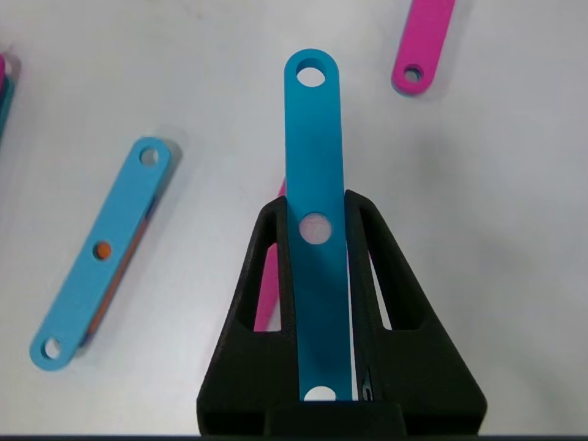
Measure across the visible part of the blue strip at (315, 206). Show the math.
True span: about 11.0 cm
Endpoints: (307, 49), (325, 386)
Span in the image = sqrt((325 - 307)^2 + (386 - 49)^2) = 337 px
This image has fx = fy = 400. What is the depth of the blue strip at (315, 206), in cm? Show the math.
Distance = focal length * true span / span in the image = 400 * 11.0 / 337 = 13.1 cm
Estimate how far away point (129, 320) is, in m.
0.194
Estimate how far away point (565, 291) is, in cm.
18.6
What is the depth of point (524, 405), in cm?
18.0
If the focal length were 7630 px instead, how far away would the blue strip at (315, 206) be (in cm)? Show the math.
Distance = focal length * true span / span in the image = 7630 * 11.0 / 337 = 249.1 cm
